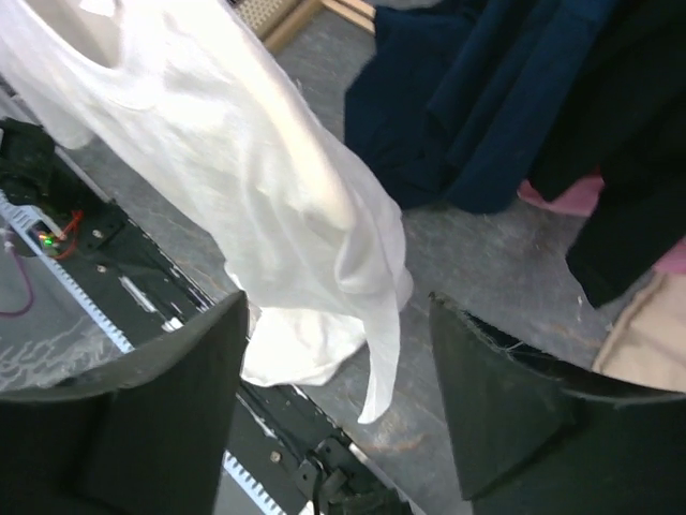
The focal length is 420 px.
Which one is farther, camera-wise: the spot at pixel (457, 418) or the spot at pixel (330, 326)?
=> the spot at pixel (330, 326)
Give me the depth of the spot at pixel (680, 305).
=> 49.8 cm
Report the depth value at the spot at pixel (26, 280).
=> 58.7 cm
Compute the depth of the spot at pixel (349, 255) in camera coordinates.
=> 16.5 cm
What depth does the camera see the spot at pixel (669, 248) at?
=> 25.8 cm
